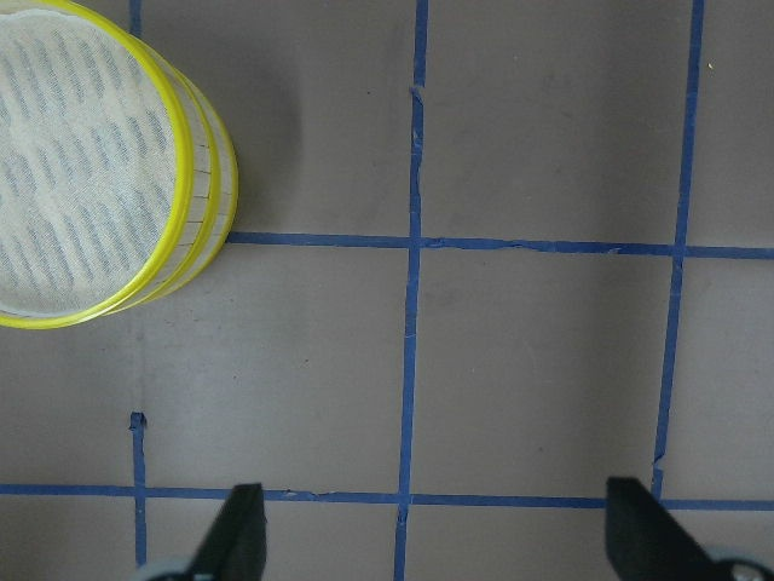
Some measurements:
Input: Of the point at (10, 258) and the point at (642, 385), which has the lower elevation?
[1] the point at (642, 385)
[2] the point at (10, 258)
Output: [1] the point at (642, 385)
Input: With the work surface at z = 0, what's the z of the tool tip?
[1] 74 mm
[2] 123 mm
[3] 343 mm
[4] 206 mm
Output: [3] 343 mm
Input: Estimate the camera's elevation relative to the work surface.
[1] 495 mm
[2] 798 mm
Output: [1] 495 mm
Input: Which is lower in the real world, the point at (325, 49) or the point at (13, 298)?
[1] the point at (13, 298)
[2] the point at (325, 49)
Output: [2] the point at (325, 49)
